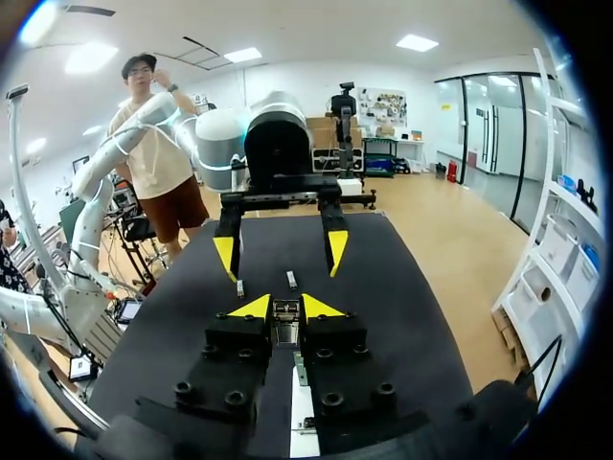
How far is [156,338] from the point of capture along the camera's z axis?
29.4 cm

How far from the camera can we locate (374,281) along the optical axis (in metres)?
0.411

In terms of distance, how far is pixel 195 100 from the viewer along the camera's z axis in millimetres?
3285

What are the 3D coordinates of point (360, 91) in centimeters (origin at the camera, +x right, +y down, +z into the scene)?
(133.9, -263.6, 325.0)

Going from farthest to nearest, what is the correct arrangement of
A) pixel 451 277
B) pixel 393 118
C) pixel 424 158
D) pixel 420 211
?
pixel 424 158 > pixel 393 118 > pixel 420 211 > pixel 451 277

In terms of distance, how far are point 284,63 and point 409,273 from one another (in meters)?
4.054

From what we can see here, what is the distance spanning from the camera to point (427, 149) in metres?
3.640

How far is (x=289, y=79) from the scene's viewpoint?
3110 mm

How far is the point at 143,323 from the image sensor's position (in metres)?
0.323

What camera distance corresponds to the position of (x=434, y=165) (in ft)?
12.020

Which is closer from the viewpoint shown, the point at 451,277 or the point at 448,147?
the point at 451,277

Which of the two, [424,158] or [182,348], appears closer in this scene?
[182,348]

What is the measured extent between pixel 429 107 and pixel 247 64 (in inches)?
154.01

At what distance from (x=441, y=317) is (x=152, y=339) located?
58.3 cm

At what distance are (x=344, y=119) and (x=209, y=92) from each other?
2.974 m

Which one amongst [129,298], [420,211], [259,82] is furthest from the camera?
[259,82]

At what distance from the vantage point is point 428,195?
2.577 m

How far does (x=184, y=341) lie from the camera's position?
0.984 ft

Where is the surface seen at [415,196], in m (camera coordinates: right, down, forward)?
(1.784, -0.390, 2.568)

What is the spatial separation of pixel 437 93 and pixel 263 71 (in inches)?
147.80

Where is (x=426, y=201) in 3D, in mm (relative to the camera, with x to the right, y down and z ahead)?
(1895, -311, 2420)

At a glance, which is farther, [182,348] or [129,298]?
[129,298]

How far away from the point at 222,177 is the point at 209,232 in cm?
37.5
